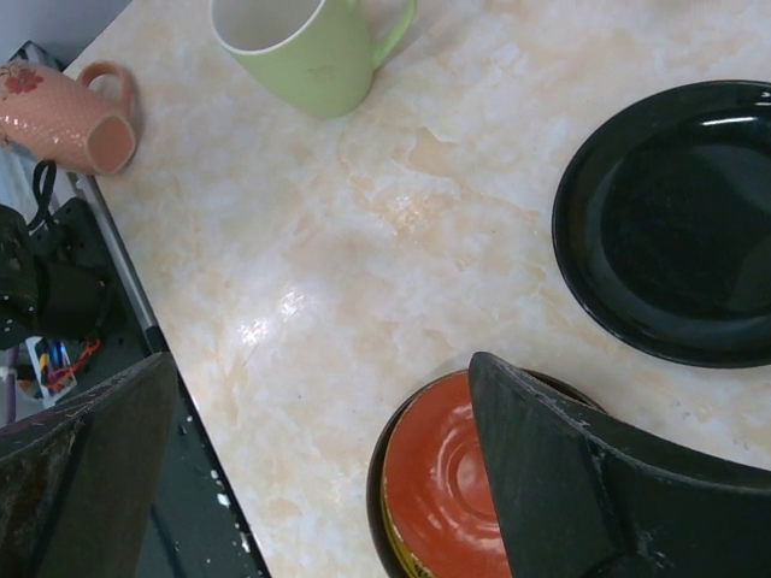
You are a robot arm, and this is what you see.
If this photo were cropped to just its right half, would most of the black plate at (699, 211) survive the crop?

yes

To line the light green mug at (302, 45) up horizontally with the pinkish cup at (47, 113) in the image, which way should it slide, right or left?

left

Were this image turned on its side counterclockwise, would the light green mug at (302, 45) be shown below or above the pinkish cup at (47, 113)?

above

